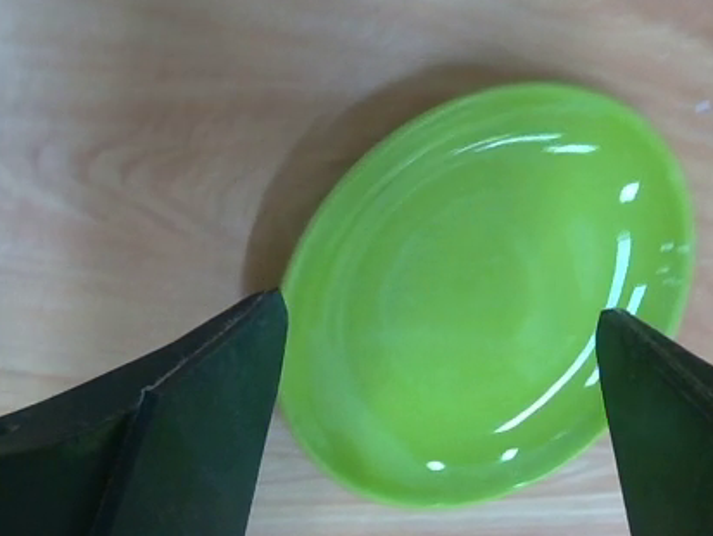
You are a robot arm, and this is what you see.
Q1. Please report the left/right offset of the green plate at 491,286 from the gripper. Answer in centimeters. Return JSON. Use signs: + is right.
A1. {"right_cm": 1.7}

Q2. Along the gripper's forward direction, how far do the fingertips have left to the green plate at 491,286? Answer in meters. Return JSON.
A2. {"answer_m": 0.050}

